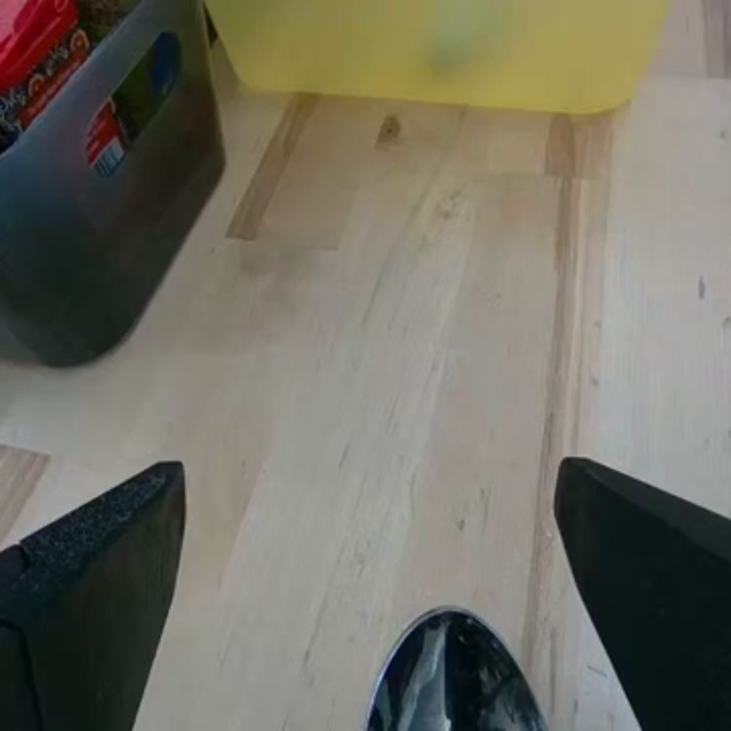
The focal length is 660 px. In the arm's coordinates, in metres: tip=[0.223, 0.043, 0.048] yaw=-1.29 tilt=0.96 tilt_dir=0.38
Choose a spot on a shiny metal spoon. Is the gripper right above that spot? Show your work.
Shiny metal spoon: pixel (453, 687)
Going straight down, the gripper lands at: (392, 596)
Gap right in the image ~ 0.012 m
Gap up in the image ~ -0.024 m
Image right, in the arm's axes = (cos(yaw), sin(yaw)) = (cos(-1.29), sin(-1.29)) = (0.277, -0.961)
Image up, in the arm's axes = (-sin(yaw), cos(yaw)) = (0.961, 0.277)
Move = gap right * image right + gap up * image up = 0.012 * (0.277, -0.961) + (-0.024) * (0.961, 0.277) = (-0.020, -0.018) m
New position = tip + move = (0.223, 0.043) + (-0.020, -0.018) = (0.203, 0.025) m
Length of the move = sqrt((-0.020)**2 + (-0.018)**2) = 0.027 m
Lined up (within 0.02 m)? 0.027 >= 0.02, so no
